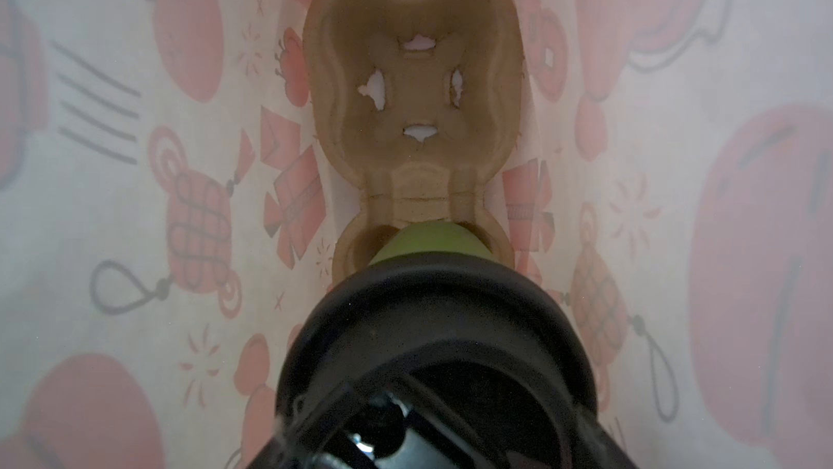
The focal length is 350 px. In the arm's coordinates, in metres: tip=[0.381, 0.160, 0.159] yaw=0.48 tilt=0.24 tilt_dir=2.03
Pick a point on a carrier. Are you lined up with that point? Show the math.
Carrier: pixel (412, 58)
Going straight down, the gripper lands at: (434, 416)
Gap right in the image ≈ -0.010 m
Gap up in the image ≈ 0.102 m
Image right, in the arm's axes = (cos(yaw), sin(yaw)) = (cos(0.48), sin(0.48)) = (0.887, 0.462)
Image up, in the arm's axes = (-sin(yaw), cos(yaw)) = (-0.462, 0.887)
Move = gap right * image right + gap up * image up = -0.010 * (0.887, 0.462) + 0.102 * (-0.462, 0.887) = (-0.056, 0.086) m
Target = tip + move = (0.381, 0.160) + (-0.056, 0.086) = (0.325, 0.246) m
Distance to move = sqrt((-0.056)^2 + 0.086^2) = 0.103 m
Lined up (within 0.02 m)? 0.103 >= 0.02, so no
